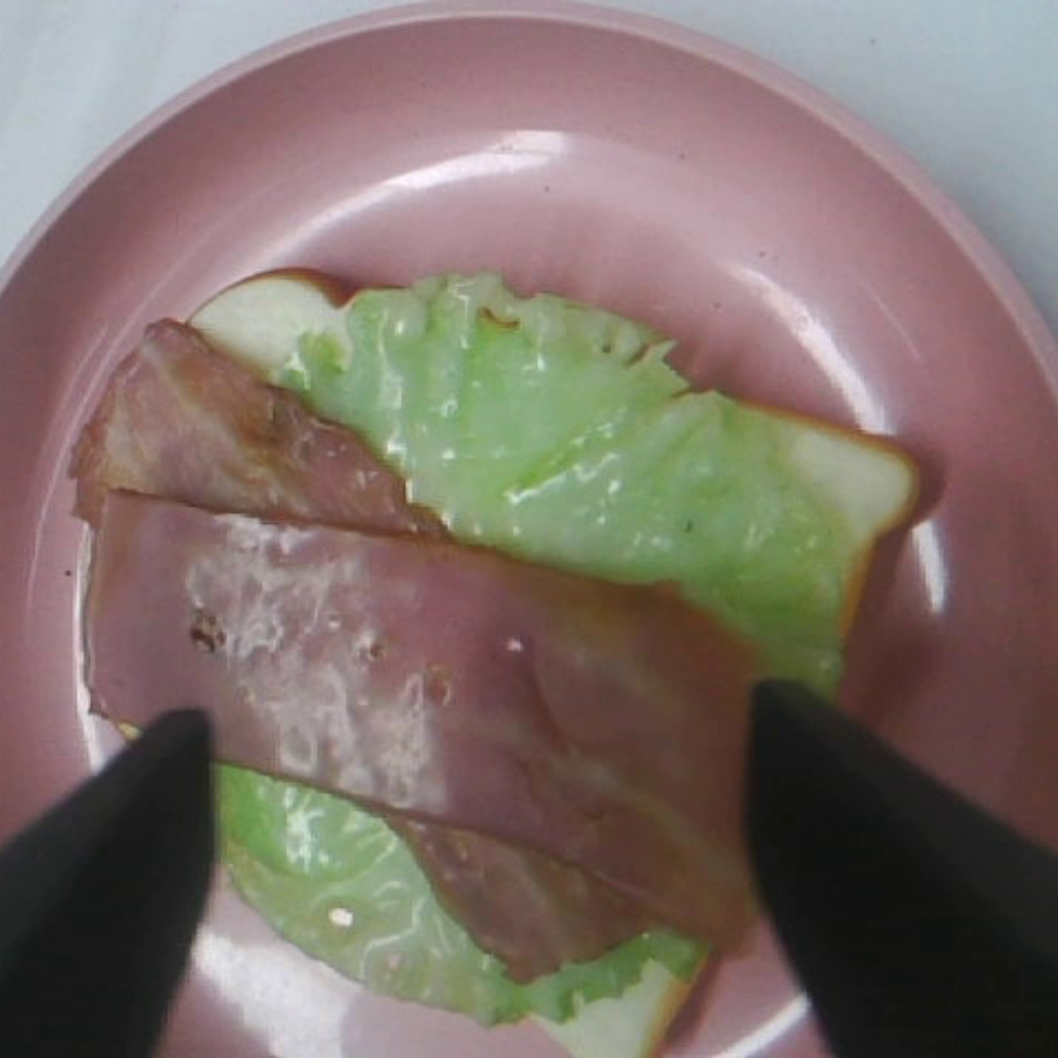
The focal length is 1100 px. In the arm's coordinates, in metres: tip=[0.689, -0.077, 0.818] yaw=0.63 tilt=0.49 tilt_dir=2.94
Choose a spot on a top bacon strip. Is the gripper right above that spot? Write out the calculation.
Top bacon strip: pixel (419, 686)
Going straight down, the gripper lands at: (562, 694)
Error right in the picture ≈ -0.024 m
Error up in the picture ≈ 0.000 m
Picture right, in the arm's axes = (cos(yaw), sin(yaw)) = (cos(0.63), sin(0.63)) = (0.808, 0.589)
Picture up, in the arm's axes = (-sin(yaw), cos(yaw)) = (-0.589, 0.808)
Move = error right * picture right + error up * picture up = -0.024 * (0.808, 0.589) + 0.000 * (-0.589, 0.808) = (-0.019, -0.014) m
Target = tip + move = (0.689, -0.077) + (-0.019, -0.014) = (0.670, -0.091) m
Length of the move = sqrt((-0.019)^2 + (-0.014)^2) = 0.024 m
Lined up (within 0.02 m)? 0.024 >= 0.02, so no
